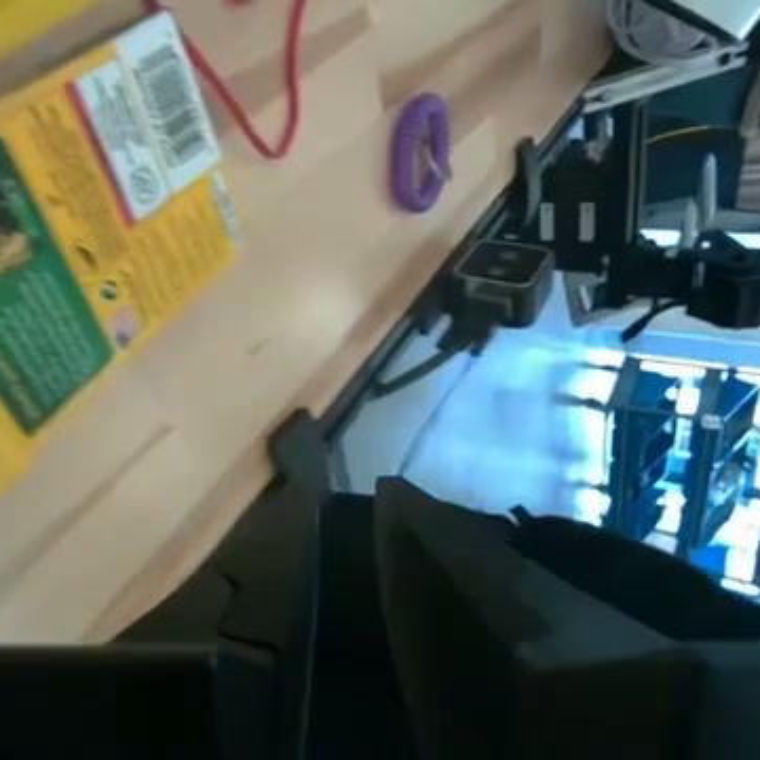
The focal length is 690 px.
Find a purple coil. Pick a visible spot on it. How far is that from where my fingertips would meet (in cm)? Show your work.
Where the fingertips would meet: pixel (352, 506), depth ≈ 11.0 cm
Purple coil: pixel (419, 165), depth ≈ 33.3 cm
Forward = object depth − fingertip depth = 33.3 − 11.0 = 22.3 cm
Right of the fingertips ≈ 5.3 cm
Down from the fingertips ≈ -12.7 cm
Distance = √(forward² + right² + down²) = √(22.3² + 5.3² + (-12.7)²) = 26.2 cm
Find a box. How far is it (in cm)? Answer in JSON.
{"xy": [20, 245], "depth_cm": 15.3}
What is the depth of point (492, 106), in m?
0.42
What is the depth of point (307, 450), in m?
0.28
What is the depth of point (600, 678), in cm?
4.5
